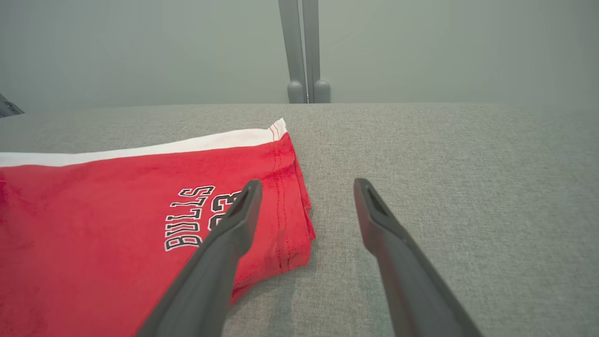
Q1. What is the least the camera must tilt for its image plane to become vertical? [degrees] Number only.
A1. 47

